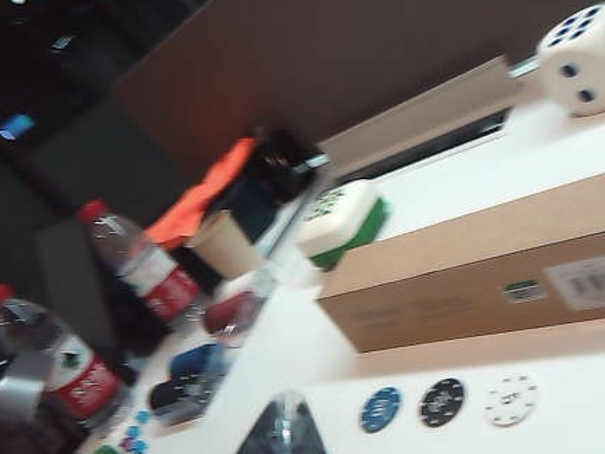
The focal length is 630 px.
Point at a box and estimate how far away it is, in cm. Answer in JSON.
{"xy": [598, 246], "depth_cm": 38.7}
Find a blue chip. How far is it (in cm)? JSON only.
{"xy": [380, 410], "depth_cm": 48.9}
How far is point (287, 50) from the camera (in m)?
1.006
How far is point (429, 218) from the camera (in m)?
0.700
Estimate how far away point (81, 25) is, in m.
2.940
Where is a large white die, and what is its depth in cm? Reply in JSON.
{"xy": [595, 56], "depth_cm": 60.6}
